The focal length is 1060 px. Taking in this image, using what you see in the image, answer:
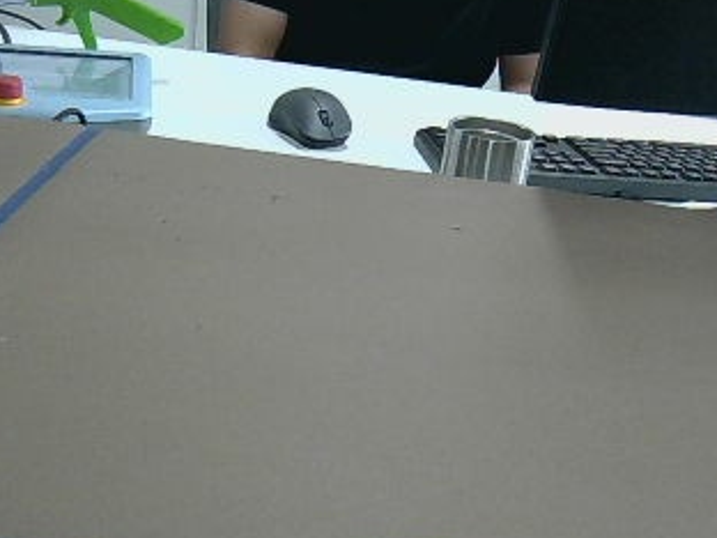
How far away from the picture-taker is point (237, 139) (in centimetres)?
102.1

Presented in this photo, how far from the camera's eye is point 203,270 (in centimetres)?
48.8

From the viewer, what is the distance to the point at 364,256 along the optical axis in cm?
52.6

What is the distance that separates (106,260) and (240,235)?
0.075 metres

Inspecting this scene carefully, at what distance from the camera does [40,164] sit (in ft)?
1.939

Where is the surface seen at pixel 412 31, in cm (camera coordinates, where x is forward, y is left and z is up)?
(150.3, -7.4, 32.6)

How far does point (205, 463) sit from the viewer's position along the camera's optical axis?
345mm

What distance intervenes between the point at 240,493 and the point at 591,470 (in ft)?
0.411

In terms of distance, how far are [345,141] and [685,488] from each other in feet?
2.344

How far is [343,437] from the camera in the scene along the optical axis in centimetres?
36.9

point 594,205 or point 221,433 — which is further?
point 594,205

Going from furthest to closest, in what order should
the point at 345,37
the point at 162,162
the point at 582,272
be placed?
the point at 345,37
the point at 162,162
the point at 582,272

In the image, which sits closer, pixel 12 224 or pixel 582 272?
pixel 12 224

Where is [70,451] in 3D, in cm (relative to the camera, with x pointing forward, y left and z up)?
(34.1, 9.4, -5.9)

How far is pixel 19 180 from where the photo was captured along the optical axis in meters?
0.565

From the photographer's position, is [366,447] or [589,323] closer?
[366,447]

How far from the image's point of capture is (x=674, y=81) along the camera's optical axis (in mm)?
727

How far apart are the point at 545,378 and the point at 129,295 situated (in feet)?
0.585

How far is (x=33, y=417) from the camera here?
1.172 ft

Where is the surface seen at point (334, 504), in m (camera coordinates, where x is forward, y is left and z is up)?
(0.332, 0.008, -0.075)

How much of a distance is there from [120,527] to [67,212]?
0.258 meters

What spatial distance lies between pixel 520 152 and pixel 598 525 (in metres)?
0.381

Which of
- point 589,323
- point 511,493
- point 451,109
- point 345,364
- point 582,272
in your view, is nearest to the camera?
point 511,493
